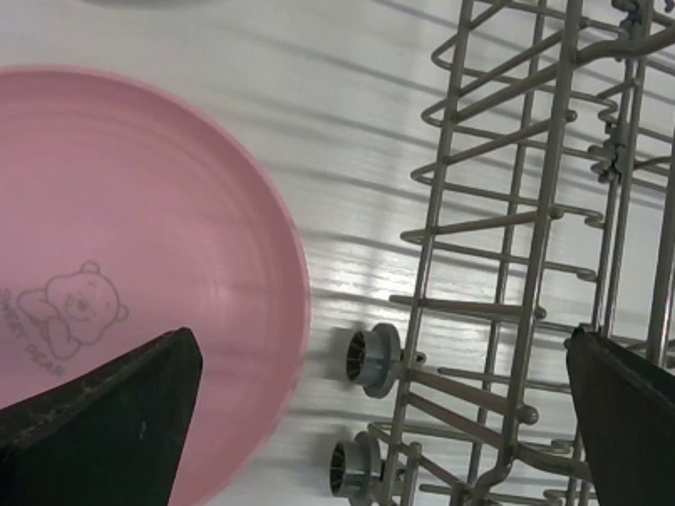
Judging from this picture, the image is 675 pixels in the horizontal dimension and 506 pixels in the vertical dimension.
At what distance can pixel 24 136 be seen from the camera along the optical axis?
291mm

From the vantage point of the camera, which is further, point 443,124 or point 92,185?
point 443,124

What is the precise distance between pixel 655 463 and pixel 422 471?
250 millimetres

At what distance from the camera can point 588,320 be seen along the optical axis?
0.352m

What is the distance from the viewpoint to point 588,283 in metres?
0.353

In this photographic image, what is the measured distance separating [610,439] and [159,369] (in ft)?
0.277

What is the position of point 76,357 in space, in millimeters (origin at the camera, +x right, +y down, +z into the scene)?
(-112, 45, 295)

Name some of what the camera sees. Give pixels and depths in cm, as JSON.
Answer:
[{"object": "pink plate", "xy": [52, 278], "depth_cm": 29.4}]

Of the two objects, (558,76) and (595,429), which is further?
(558,76)

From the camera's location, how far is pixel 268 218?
1.017ft

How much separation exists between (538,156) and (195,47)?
188 mm

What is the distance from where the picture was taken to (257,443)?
0.302 m

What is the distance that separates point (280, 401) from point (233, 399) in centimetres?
2.1

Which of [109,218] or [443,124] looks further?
[443,124]

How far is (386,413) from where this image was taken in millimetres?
333

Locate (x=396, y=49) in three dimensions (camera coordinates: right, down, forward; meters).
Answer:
(0.031, -0.107, 0.345)

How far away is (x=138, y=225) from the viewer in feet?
0.996

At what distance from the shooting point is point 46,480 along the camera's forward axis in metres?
0.090
